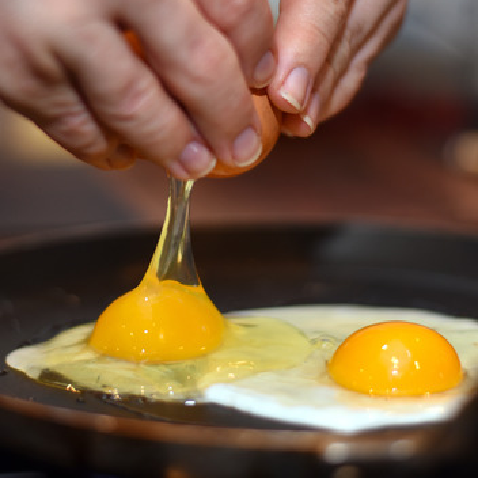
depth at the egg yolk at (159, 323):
459mm
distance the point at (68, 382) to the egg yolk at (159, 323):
35mm
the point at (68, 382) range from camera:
440mm
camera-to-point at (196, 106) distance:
404mm
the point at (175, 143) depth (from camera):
410mm
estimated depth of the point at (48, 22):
379mm
